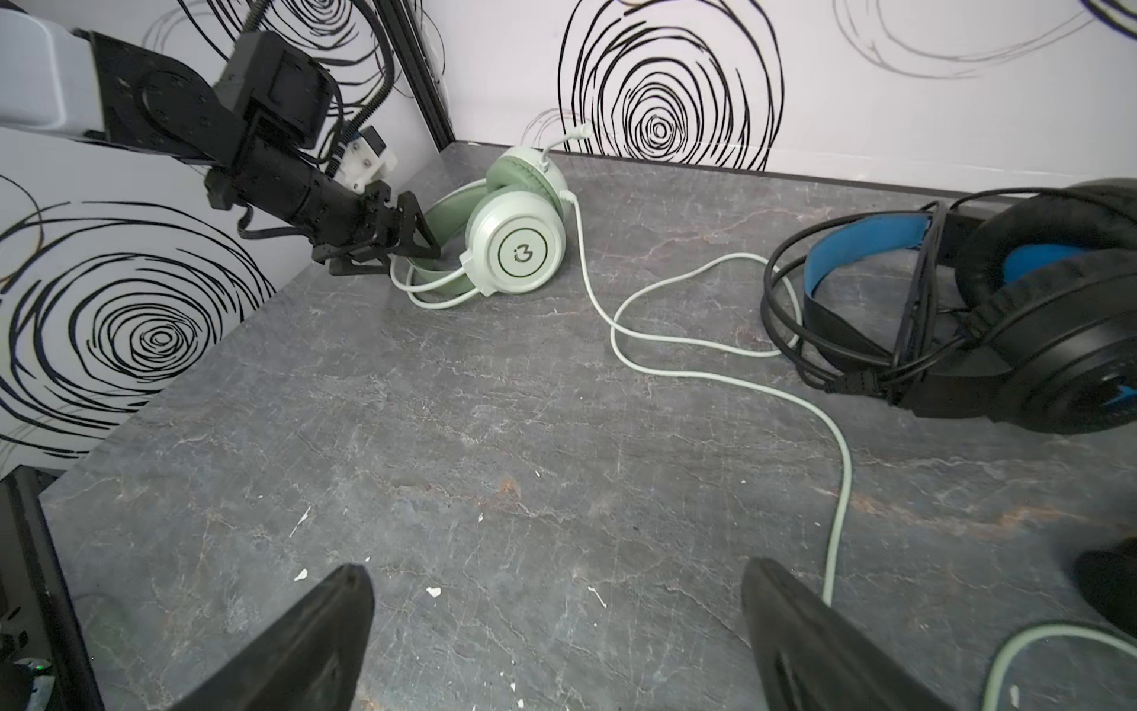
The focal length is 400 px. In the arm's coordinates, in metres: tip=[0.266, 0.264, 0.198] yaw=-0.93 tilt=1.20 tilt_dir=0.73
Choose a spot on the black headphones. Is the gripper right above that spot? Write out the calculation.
Black headphones: at (1008, 342)
Going straight down, the gripper lands at: (627, 663)
Offset right in the image ≈ 0.232 m
Offset up in the image ≈ 0.121 m
Image right, in the arm's axes = (cos(yaw), sin(yaw)) = (cos(-0.93), sin(-0.93)) = (0.598, -0.802)
Image up, in the arm's axes = (-sin(yaw), cos(yaw)) = (0.802, 0.598)
Move = offset right × image right + offset up × image up = 0.232 × (0.598, -0.802) + 0.121 × (0.802, 0.598) = (0.236, -0.114) m
Goal = tip + move = (0.266, 0.264) + (0.236, -0.114) = (0.502, 0.150) m
Length of the move = √(0.236² + (-0.114)²) = 0.262 m
Lined up (within 0.02 m)? 0.262 ≥ 0.02, so no
